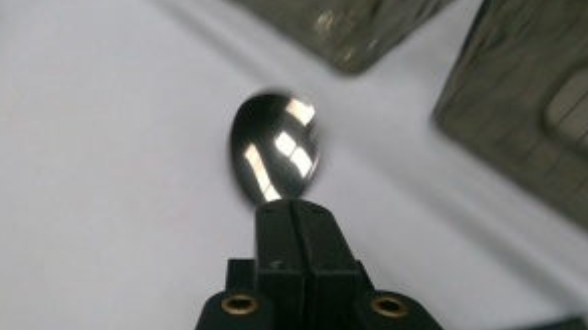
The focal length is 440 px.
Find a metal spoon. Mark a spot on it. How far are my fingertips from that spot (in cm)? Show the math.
Where the fingertips would meet: pixel (279, 227), depth ≈ 11.2 cm
Metal spoon: pixel (276, 155), depth ≈ 17.3 cm
Forward = object depth − fingertip depth = 17.3 − 11.2 = 6.1 cm
Right of the fingertips ≈ 0.4 cm
Down from the fingertips ≈ -2.5 cm
Distance = √(forward² + right² + down²) = √(6.1² + 0.4² + (-2.5)²) = 6.6 cm
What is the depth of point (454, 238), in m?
0.162
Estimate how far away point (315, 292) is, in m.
0.072
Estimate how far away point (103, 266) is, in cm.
17.0
